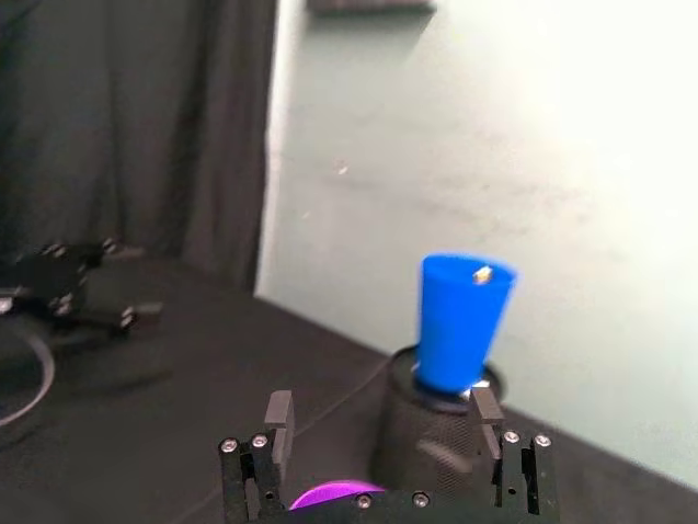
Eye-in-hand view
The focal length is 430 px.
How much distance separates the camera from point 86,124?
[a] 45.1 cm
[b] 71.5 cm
b
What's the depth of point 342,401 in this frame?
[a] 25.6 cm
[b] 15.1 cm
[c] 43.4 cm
c
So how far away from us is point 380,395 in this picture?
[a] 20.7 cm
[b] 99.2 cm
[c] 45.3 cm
c
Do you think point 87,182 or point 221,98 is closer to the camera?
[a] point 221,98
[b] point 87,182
b
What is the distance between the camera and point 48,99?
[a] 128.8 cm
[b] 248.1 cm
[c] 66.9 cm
c
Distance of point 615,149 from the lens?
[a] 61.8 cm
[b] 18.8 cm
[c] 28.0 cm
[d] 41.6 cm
a
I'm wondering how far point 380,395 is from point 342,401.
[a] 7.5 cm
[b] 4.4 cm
b
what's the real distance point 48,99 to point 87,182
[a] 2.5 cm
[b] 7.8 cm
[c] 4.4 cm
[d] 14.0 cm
d
